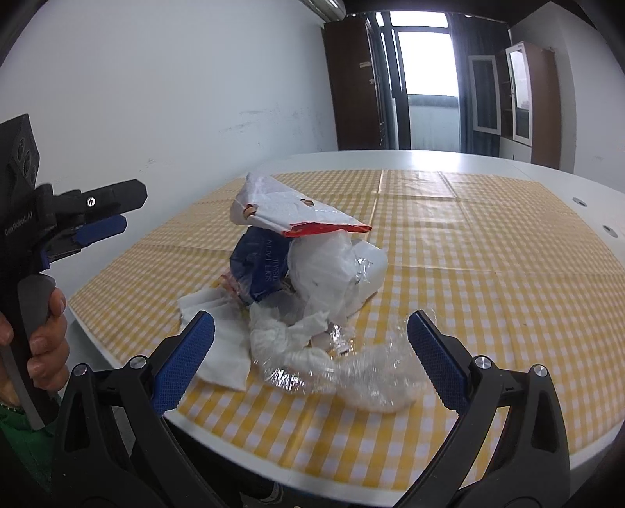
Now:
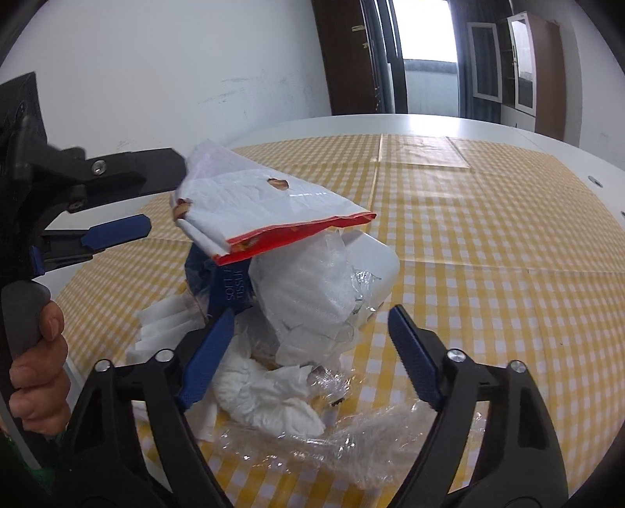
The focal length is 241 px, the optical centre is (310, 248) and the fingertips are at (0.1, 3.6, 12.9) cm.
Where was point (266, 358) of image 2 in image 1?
[292, 321]
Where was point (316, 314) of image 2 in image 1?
[333, 276]
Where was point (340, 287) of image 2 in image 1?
[347, 261]
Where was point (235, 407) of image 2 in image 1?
[270, 351]
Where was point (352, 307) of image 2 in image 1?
[355, 276]
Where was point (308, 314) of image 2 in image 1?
[328, 276]
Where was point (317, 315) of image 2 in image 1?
[333, 276]
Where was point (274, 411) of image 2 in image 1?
[300, 351]
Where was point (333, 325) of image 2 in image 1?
[344, 282]
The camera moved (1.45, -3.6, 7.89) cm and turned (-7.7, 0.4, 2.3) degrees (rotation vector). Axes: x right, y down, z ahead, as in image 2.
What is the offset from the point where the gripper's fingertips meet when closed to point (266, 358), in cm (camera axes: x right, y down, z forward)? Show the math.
Same point in image 1: (292, 321)
Lens distortion: too large to triangulate
Depth ≈ 15.8 cm
Right of the camera ≈ -3.1 cm
Down from the camera ≈ 7.9 cm
From the fingertips = (right, down, depth) - fingertips = (-3.1, 7.9, 15.8) - (0.1, 3.6, 12.9) = (-3.2, 4.3, 2.9) cm
If I closed now, would that point be between the fingertips? no
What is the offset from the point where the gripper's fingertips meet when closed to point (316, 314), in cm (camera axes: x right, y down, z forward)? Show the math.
Same point in image 1: (333, 276)
Lens distortion: small
Without the rotation = (333, 276) rotated by (7.7, -0.4, -2.3) degrees = (332, 243)
Parallax in y = 243 - 314 = -71 px
Pixels from centre = 243 - 248 = -5 px
Depth = (focal length × move down - pixels from centre × move ahead) / parallax = (241 × (-3.6) - (-5) × 7.89) / (-71) = (-867.6 - (-39.45)) / (-71) = -828.15 / (-71) = 11.7 cm
Right of the camera = (x - centre x) × depth / focal length = (316 - 310) × 11.7 / 241 = 0.3 cm
Down from the camera = (y - centre y) × depth / focal length = (314 - 248) × 11.7 / 241 = 3.2 cm
From the fingertips = (right, down, depth) - fingertips = (0.3, 3.2, 11.7) - (0.1, 3.6, 12.9) = (0.2, -0.4, -1.2) cm
If I closed now, would that point be between the fingertips? yes
